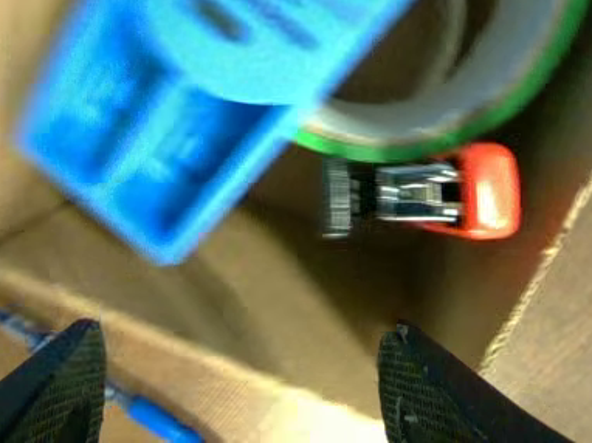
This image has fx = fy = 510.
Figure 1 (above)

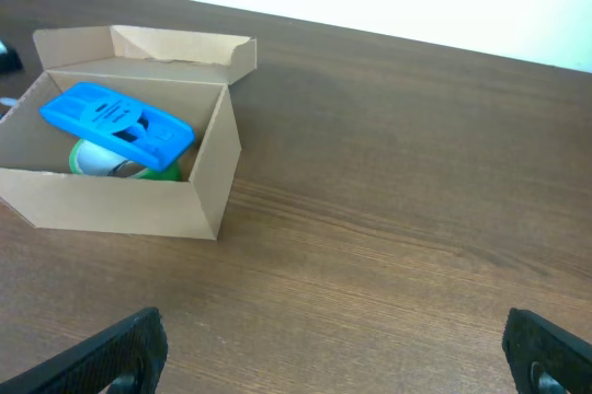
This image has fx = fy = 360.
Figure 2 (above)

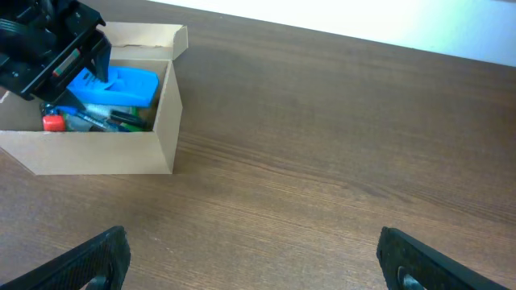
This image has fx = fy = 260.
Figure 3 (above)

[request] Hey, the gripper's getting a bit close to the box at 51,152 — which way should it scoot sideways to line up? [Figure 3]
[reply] Left
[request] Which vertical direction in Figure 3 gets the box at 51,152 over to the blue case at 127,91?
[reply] Up
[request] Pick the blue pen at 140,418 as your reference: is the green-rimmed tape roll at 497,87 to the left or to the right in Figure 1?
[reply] Right
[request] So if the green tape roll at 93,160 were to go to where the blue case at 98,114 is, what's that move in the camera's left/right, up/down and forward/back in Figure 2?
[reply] 1.9 cm right / 4.1 cm up / 2.2 cm back
